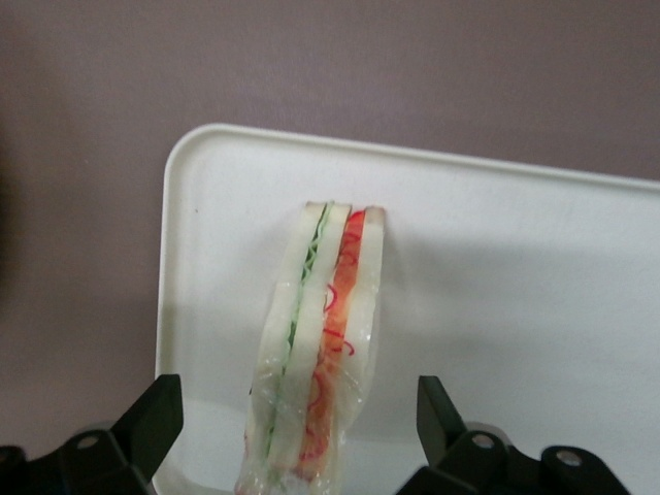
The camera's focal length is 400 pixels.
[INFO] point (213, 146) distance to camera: 234 mm.
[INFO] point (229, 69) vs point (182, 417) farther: Point (229, 69).
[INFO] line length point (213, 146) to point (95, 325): 148 mm.
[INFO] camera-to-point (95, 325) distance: 269 mm.
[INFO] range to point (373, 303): 170 mm.
